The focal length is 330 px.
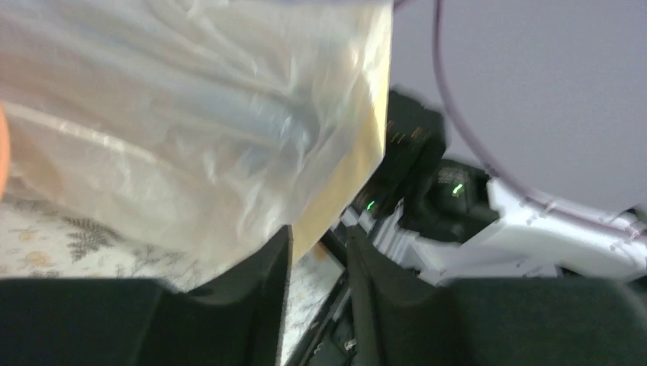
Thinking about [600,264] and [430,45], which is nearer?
[600,264]

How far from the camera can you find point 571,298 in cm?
3.3

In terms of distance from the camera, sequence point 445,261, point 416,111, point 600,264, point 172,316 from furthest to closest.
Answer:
point 445,261 > point 600,264 > point 416,111 > point 172,316

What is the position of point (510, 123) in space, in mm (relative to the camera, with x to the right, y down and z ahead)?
(369, -125, 648)

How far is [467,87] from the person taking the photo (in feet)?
2.120

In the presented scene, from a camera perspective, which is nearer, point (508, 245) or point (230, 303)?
point (230, 303)

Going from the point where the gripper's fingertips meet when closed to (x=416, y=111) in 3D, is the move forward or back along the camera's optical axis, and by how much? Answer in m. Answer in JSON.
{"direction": "forward", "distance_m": 0.124}

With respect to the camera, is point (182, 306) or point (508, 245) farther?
point (508, 245)

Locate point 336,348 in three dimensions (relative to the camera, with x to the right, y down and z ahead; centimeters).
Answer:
(2.0, 27.5, 55.5)

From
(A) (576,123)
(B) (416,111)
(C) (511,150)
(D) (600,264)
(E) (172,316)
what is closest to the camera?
(E) (172,316)

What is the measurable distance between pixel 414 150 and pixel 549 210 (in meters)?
0.170

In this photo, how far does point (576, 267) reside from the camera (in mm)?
345

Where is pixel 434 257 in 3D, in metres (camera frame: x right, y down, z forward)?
(0.294, 0.190, 0.880)

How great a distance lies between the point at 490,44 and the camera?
0.591 m

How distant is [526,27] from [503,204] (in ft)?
1.351

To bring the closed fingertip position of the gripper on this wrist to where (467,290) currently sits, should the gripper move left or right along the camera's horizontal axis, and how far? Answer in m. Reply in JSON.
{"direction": "right", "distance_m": 0.017}

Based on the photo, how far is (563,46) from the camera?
54.6 cm

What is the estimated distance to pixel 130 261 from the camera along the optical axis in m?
0.406

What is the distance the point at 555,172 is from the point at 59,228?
82.5 centimetres

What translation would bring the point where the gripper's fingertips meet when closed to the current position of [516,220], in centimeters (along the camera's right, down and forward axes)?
(18.6, 1.4, 16.3)

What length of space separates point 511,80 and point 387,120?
47.6cm

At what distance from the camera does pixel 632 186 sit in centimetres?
61.0

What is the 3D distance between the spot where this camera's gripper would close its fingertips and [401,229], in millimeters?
197

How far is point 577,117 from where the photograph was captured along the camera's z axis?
0.591 metres

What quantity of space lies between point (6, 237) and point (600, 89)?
0.860 m

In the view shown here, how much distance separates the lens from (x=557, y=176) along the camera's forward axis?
0.661 metres

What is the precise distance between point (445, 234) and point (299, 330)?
0.324 meters
